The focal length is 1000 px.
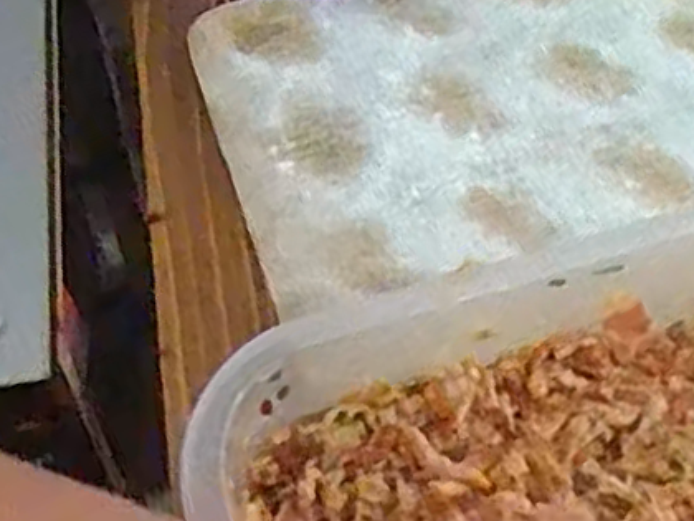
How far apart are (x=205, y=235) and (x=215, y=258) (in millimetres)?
14

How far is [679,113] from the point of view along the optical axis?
1.719ft

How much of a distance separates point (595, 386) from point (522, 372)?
0.027 m

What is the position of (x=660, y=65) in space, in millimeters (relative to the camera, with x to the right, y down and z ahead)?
(177, -110, 543)

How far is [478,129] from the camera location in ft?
1.688

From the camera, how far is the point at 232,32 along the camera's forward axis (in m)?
0.549

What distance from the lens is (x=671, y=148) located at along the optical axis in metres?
0.510

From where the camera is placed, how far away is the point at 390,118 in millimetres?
517

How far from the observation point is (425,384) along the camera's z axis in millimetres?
341

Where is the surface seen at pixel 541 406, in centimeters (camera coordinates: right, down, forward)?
(6.7, 4.9, 34.6)

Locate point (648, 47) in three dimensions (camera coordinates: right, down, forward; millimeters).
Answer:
(172, -121, 549)

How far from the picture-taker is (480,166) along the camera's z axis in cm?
49.8

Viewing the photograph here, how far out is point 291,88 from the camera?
525 millimetres

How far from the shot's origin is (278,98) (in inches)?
20.43
